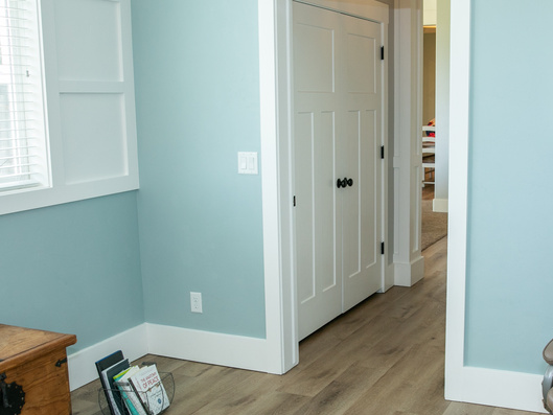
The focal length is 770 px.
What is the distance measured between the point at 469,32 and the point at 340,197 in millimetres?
1676

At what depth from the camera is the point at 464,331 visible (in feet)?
11.3

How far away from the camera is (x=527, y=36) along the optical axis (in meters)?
3.17

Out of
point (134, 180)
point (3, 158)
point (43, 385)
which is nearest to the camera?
point (43, 385)

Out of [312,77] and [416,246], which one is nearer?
[312,77]

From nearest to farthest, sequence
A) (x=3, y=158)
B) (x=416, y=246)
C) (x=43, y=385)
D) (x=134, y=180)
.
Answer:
(x=43, y=385)
(x=3, y=158)
(x=134, y=180)
(x=416, y=246)

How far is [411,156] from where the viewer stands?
5.51 m

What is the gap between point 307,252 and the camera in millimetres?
4379

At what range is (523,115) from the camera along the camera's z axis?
3.21m

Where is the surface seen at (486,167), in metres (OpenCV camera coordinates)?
(0.93, -0.18, 3.31)

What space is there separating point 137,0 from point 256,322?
177cm

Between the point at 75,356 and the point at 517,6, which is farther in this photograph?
the point at 75,356

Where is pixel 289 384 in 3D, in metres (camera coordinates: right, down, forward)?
(0.06, 0.89, 3.82)

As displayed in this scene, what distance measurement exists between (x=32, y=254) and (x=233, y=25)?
1.44 m

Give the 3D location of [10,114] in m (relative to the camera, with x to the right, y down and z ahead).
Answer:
(-1.17, -0.41, 3.55)

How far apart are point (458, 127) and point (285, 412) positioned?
150 centimetres

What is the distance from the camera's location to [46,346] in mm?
2968

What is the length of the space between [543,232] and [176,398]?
1886 millimetres

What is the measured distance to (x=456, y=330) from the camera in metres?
3.46

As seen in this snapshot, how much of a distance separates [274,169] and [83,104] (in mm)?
975

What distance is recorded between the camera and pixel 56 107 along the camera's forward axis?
12.1 feet

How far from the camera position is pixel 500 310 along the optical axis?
3373mm

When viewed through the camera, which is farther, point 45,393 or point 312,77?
point 312,77
